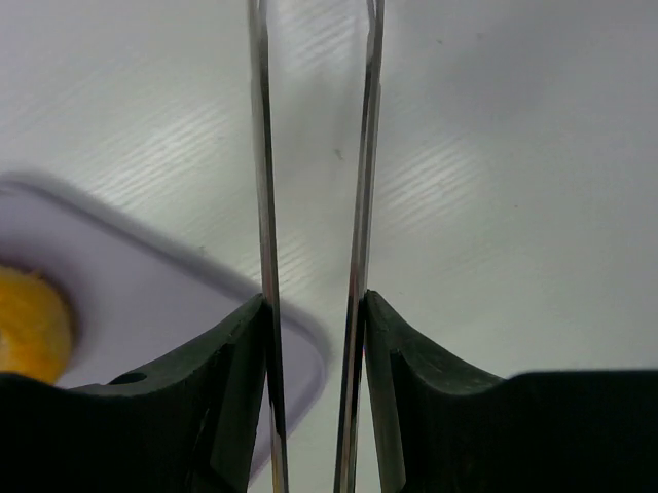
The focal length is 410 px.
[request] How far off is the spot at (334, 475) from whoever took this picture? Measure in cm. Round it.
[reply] 28cm
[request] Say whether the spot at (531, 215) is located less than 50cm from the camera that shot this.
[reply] Yes
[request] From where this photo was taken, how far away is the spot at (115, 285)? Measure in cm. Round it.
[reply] 23cm
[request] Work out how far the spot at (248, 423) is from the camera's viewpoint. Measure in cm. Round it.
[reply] 10cm
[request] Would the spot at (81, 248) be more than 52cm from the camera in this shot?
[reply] No
